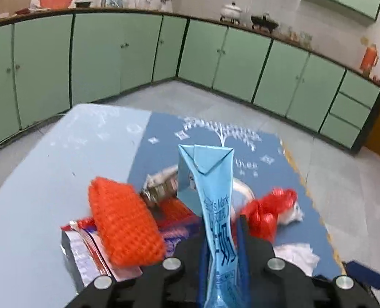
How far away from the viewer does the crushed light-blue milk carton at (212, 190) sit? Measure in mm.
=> It's about 121 mm away.
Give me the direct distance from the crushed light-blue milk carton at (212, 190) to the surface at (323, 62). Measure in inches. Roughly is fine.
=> It's about 81 in.
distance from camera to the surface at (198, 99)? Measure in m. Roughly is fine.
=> The surface at (198, 99) sits about 2.12 m away.
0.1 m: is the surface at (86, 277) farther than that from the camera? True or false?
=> True
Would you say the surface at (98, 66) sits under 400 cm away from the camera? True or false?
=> True
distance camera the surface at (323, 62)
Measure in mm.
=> It's 1603 mm away.
